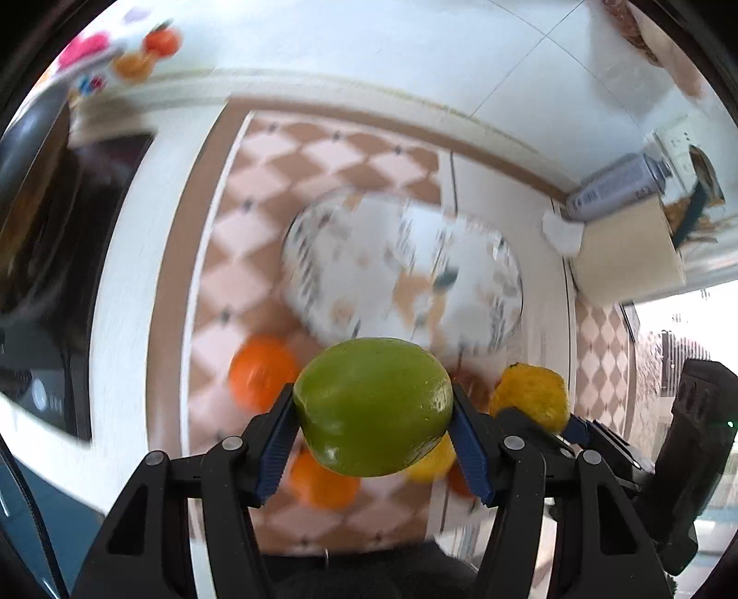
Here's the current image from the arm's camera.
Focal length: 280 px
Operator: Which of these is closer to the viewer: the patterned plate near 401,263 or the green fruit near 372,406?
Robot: the green fruit
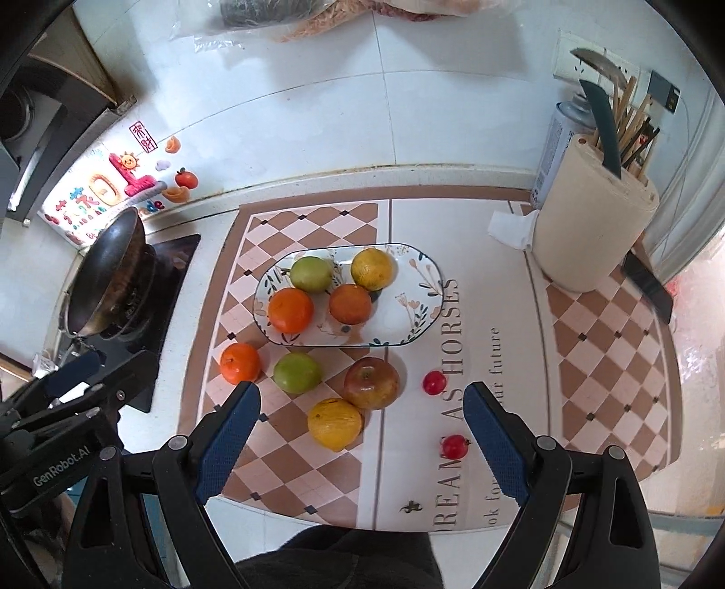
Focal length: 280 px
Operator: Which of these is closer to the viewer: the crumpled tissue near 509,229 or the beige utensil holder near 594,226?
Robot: the beige utensil holder
